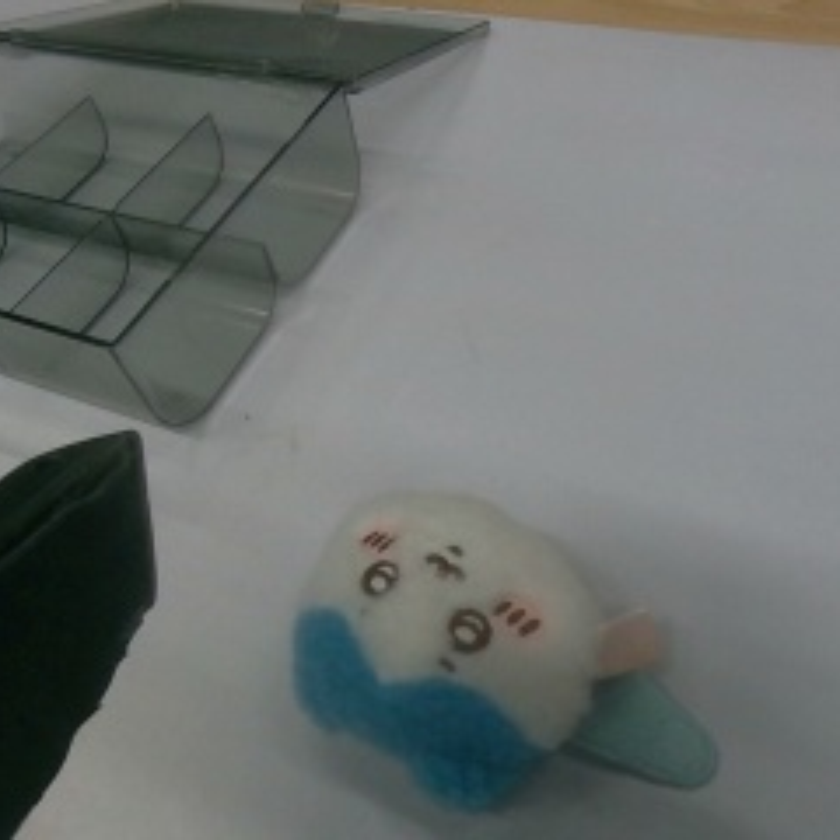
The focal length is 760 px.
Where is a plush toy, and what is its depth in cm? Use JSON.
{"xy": [467, 663], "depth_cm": 14.1}
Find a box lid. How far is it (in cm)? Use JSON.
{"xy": [316, 43], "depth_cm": 35.8}
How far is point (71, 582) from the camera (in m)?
0.07
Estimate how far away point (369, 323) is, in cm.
24.2
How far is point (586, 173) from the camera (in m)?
0.28
